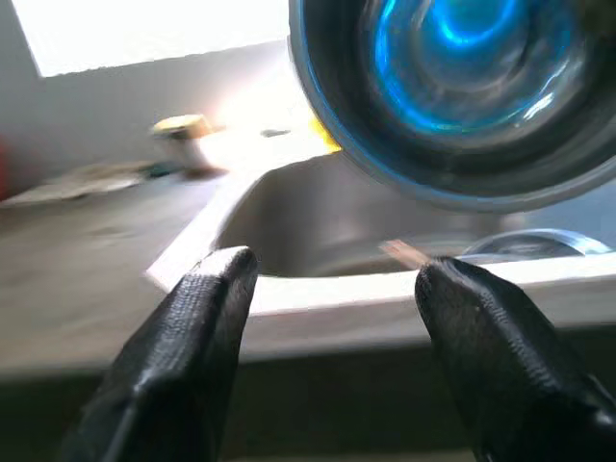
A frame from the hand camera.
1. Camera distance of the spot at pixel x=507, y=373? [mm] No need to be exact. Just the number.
63
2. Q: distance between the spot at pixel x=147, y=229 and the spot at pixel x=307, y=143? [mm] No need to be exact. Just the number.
338
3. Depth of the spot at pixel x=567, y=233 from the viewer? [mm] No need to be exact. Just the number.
507
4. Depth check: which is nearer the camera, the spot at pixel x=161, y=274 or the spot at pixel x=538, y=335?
spot at pixel x=538, y=335
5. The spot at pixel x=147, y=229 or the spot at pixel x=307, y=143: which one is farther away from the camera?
spot at pixel x=307, y=143
